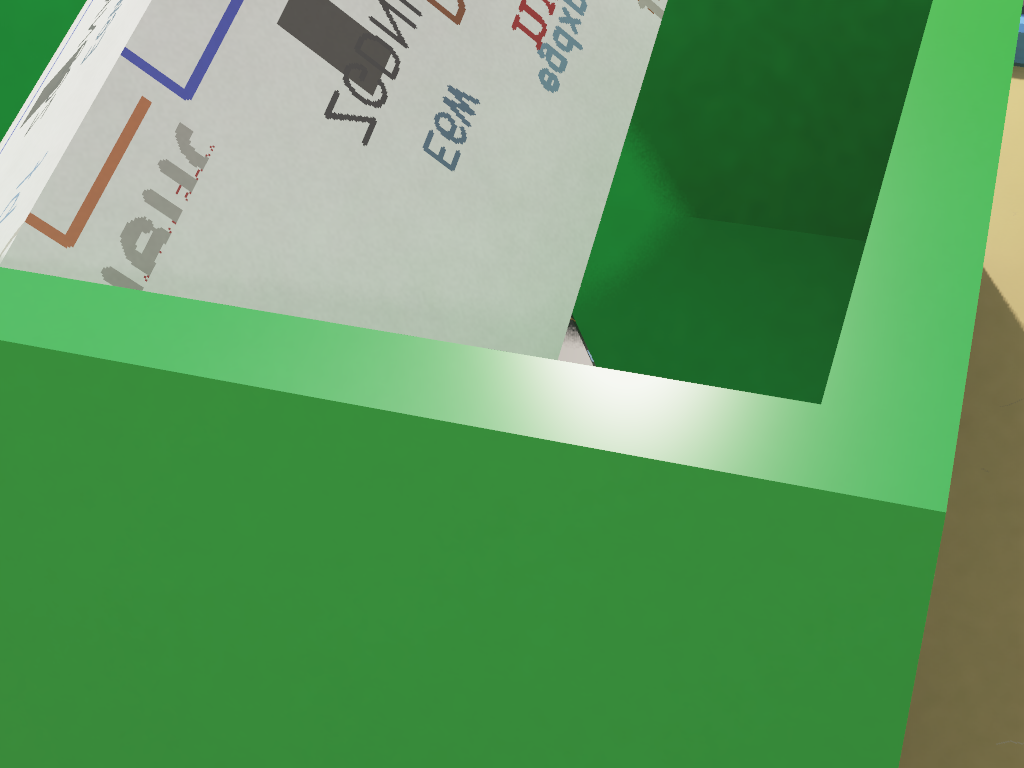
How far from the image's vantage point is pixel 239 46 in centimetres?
20.1

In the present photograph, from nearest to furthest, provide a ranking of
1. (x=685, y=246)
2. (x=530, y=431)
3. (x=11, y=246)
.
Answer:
(x=530, y=431) → (x=11, y=246) → (x=685, y=246)

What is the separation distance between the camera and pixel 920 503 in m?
0.122

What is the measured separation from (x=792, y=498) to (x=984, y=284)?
272 millimetres

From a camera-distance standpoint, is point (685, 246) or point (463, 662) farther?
point (685, 246)

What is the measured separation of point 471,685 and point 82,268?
68 millimetres

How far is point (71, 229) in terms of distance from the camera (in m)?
0.177

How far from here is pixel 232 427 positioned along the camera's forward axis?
141mm

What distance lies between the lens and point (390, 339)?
5.62 inches

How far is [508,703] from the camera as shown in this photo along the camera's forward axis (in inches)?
5.90

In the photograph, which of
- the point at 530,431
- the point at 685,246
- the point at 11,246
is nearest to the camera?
the point at 530,431

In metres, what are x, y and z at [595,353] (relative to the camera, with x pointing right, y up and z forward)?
(0.019, 0.007, 0.348)

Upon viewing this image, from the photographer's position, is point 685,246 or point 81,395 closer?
point 81,395

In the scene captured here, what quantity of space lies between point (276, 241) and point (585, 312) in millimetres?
174

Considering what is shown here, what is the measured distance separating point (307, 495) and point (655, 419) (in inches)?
1.34

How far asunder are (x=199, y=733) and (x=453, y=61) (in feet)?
0.345

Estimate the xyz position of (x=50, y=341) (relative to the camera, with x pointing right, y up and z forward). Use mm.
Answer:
(-43, 4, 144)

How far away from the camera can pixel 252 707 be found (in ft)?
0.536

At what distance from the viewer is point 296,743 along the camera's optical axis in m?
0.164

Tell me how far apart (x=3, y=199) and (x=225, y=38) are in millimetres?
37

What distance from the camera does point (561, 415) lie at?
5.21 inches

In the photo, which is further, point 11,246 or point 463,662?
point 11,246

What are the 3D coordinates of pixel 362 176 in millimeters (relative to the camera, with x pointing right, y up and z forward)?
(-20, 28, 207)
